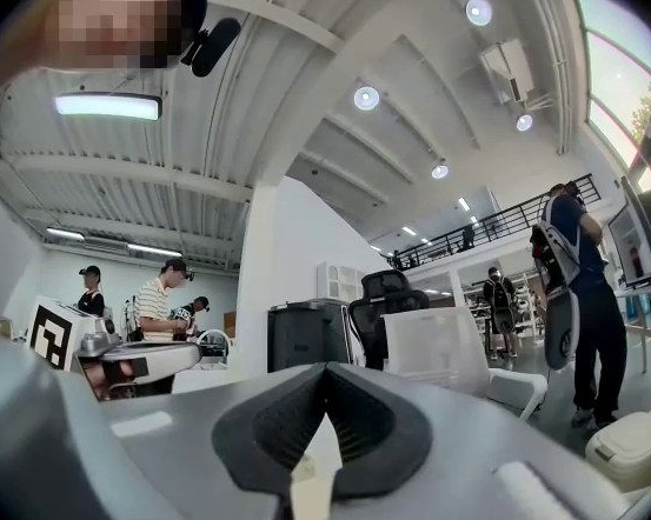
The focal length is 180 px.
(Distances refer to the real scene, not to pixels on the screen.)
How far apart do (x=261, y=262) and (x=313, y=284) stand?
1.494 m

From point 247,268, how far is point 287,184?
245.1 cm

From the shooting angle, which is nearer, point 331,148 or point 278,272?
point 278,272

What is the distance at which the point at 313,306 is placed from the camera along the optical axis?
1.281 metres

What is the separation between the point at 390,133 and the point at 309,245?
189.62 inches

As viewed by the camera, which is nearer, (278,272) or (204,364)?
(204,364)

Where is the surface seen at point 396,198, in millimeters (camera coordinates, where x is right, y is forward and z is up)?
(2979, 7104, 2648)

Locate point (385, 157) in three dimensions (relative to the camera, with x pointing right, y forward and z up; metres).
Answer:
(2.059, 5.572, 3.579)

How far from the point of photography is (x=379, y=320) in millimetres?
1029

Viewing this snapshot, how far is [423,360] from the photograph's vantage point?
682 mm

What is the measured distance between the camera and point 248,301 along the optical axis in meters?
1.411

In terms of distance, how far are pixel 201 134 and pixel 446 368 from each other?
9.018ft

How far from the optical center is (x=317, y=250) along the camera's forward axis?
326.3 centimetres

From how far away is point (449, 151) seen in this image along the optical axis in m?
5.032

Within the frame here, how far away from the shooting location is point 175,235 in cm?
295.3

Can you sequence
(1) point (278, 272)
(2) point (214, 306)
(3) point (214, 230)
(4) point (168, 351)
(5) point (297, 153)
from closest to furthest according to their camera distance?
(4) point (168, 351)
(5) point (297, 153)
(1) point (278, 272)
(3) point (214, 230)
(2) point (214, 306)

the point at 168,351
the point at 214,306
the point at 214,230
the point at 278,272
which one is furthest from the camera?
the point at 214,306

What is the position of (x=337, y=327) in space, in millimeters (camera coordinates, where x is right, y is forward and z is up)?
(93, 1317, -527)

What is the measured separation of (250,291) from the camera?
1.444 m

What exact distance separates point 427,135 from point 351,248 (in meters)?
4.738

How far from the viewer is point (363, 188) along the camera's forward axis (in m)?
6.807

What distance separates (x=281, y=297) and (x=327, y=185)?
5.492m

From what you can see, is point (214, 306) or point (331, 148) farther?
point (331, 148)
